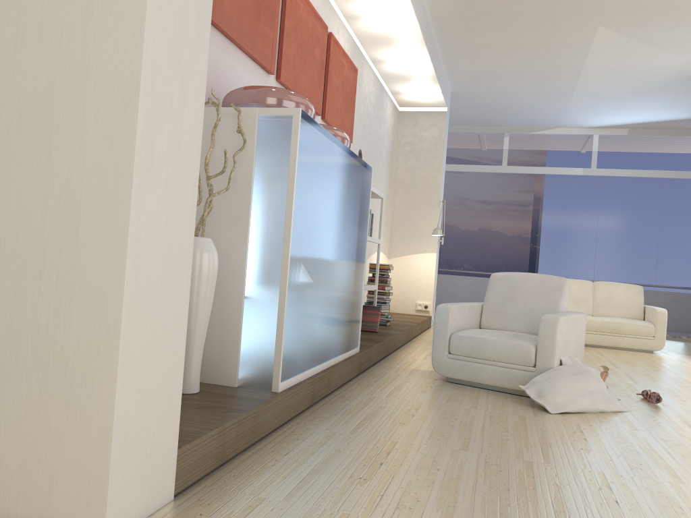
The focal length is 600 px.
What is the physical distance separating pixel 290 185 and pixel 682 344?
822 centimetres

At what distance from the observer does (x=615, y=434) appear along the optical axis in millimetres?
3253

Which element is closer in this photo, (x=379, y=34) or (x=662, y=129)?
(x=379, y=34)

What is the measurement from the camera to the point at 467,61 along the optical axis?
778cm

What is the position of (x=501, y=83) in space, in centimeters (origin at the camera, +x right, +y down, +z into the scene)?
(223, -252, 858)

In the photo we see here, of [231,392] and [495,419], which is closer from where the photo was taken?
[231,392]

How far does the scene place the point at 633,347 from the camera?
24.7 ft

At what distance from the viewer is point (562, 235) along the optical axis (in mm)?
10783

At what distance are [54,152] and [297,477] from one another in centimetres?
141

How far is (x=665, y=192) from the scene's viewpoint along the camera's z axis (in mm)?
10365

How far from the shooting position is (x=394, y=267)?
8914mm

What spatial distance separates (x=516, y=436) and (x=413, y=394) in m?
0.94

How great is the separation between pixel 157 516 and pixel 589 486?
1.65m

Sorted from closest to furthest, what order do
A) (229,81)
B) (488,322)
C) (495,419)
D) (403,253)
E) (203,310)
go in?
(203,310) < (495,419) < (229,81) < (488,322) < (403,253)

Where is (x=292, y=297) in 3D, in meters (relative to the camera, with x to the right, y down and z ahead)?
(-0.27, 0.19, 3.01)

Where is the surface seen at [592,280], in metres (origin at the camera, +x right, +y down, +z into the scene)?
(4.38, 0.38, 10.63)

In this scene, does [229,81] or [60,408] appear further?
[229,81]

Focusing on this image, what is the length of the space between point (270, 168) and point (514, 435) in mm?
1841

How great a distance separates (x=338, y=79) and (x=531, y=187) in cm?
1320

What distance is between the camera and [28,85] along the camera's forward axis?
1.73 m

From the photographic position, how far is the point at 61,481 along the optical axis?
1.66 metres

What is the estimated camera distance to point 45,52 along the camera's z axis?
1714mm

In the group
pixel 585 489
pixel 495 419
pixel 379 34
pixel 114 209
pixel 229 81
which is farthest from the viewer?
pixel 379 34
